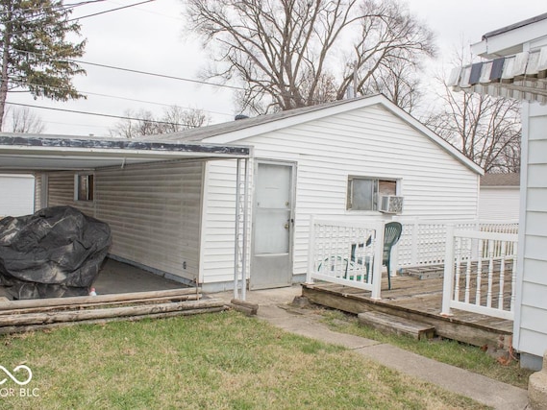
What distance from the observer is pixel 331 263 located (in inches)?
293

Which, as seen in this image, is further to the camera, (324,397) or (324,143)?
(324,143)

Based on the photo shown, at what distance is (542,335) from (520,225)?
3.10 ft

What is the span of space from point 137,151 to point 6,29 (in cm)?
2186

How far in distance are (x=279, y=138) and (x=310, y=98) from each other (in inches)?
740

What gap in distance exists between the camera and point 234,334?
5254mm

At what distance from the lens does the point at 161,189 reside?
9.12 m

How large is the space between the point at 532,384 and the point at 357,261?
4.06 metres

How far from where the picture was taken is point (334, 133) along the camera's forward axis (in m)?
9.13

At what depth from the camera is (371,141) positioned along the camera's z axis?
32.0 feet

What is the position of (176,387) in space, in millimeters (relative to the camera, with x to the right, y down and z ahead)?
(-751, 1413, 3730)

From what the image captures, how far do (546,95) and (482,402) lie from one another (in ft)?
8.02

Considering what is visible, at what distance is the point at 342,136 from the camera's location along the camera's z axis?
365 inches

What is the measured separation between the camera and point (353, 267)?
24.6ft

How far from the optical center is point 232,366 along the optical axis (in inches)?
167

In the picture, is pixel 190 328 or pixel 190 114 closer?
pixel 190 328

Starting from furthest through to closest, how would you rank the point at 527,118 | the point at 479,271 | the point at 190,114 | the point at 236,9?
the point at 190,114, the point at 236,9, the point at 479,271, the point at 527,118

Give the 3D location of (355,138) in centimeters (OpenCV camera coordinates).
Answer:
(161, -130, 947)

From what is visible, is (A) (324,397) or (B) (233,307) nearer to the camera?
(A) (324,397)

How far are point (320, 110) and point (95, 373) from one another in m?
6.23

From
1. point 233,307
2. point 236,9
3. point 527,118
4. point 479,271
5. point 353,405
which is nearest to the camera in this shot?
point 353,405

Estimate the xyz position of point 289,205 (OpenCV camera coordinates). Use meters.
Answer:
(0.29, 0.02, 8.51)

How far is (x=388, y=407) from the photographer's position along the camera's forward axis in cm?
347
